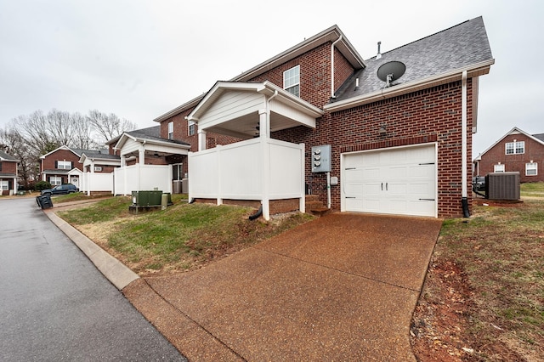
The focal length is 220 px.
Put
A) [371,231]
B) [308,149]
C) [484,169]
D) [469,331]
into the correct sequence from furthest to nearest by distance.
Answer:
[484,169] > [308,149] > [371,231] > [469,331]

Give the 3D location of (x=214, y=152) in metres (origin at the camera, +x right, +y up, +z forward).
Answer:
(-1.96, 0.97, 7.44)

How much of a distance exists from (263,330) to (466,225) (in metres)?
5.33

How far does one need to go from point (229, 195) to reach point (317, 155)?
3492mm

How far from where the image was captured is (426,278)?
2.93 metres

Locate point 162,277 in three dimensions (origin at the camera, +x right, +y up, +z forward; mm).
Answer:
(-1703, -1504, 3393)

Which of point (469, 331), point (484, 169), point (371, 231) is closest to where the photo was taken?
point (469, 331)

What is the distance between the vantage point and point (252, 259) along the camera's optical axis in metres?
3.94

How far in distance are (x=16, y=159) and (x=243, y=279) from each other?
166 feet

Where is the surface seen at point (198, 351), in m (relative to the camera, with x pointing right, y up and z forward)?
(-0.64, -1.49, 1.90)

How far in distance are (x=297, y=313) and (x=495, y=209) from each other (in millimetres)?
7288

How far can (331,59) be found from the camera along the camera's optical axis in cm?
830

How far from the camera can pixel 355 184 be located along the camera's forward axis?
7.42 m

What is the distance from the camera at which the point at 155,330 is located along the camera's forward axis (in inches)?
88.7

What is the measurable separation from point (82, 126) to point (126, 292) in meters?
55.6

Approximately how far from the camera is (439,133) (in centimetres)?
596

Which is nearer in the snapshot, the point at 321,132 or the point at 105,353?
the point at 105,353

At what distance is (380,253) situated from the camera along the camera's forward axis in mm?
3822

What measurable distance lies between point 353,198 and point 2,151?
54476 millimetres

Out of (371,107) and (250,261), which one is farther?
(371,107)

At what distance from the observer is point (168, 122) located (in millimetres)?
17906

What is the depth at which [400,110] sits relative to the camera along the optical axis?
6.55 meters
